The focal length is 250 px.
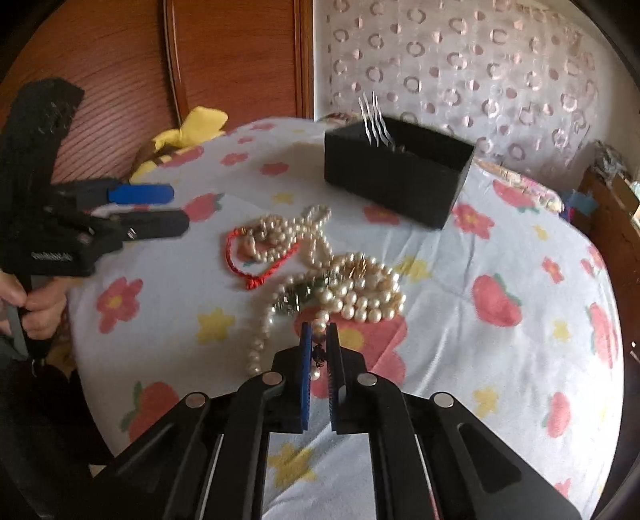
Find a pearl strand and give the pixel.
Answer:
(318, 360)

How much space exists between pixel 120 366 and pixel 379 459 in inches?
6.36

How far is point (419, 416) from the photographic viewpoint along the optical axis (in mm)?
62

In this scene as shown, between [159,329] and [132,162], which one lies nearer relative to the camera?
[159,329]

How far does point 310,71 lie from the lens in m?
1.660

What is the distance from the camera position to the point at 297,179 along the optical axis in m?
0.248

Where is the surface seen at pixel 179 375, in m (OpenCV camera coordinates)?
(-0.080, 0.060, 0.116)

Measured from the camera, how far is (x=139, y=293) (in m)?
0.152

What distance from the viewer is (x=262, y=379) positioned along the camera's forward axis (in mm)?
72

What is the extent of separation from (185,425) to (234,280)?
0.387 ft

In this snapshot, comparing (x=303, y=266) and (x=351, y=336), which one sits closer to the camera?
(x=351, y=336)

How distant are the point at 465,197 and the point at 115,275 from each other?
36.3 cm

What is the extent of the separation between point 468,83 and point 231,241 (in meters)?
1.992

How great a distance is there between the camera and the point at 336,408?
2.59 inches

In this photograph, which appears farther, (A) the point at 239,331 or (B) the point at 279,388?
(A) the point at 239,331

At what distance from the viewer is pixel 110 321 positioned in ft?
0.440

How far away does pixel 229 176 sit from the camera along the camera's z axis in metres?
0.261

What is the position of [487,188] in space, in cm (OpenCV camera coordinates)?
(22.0, -10.7, 25.4)
